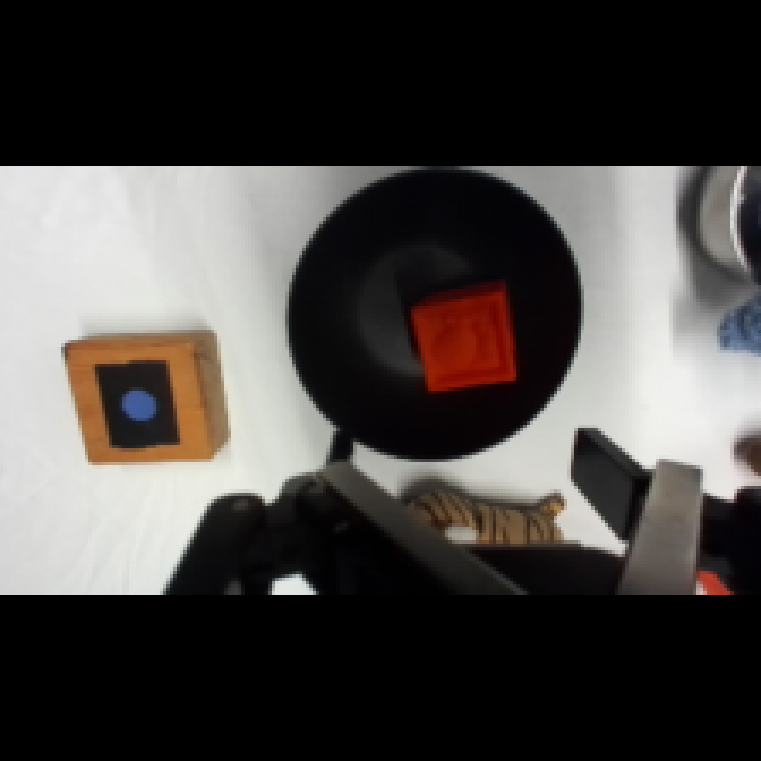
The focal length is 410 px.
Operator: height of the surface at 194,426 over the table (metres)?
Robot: 0.037 m
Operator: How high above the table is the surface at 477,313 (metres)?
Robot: 0.047 m
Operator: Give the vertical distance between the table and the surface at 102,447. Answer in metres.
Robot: 0.035 m
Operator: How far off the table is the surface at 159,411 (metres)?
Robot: 0.036 m
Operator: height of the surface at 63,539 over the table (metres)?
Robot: 0.000 m
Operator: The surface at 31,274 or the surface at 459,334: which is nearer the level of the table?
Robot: the surface at 31,274
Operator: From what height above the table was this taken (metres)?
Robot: 0.310 m
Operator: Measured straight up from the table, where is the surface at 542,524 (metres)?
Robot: 0.036 m
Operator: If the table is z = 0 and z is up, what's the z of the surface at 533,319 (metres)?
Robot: 0.036 m
